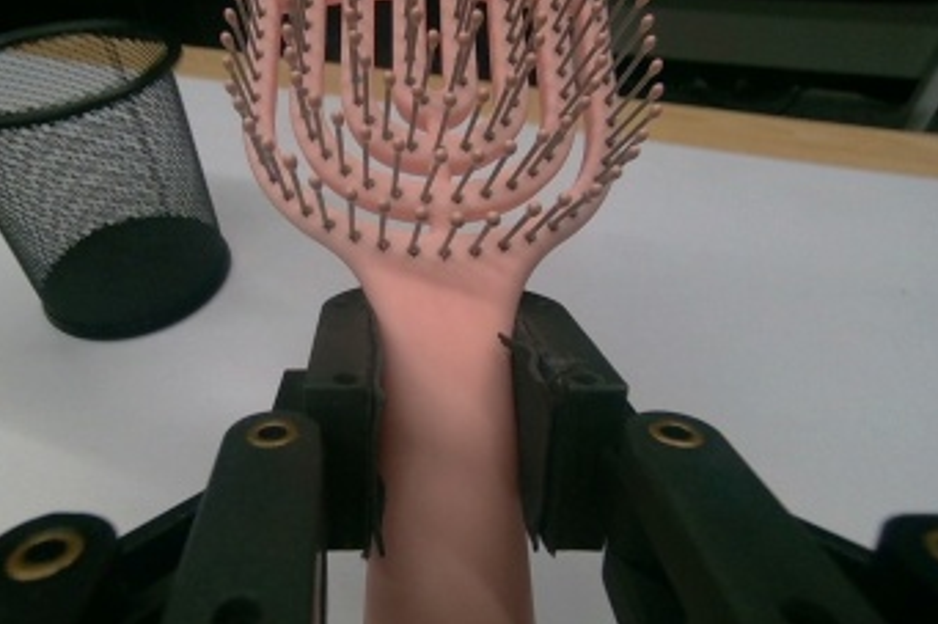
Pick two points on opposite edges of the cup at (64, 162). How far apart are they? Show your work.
Actual size ≈ 12.1 cm
Edges: (32, 28), (105, 335)
Size in pixels = √((105 - 32)² + (335 - 28)²) = 316 px
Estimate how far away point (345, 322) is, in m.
0.091
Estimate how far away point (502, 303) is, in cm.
9.2
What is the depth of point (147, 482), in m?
0.194
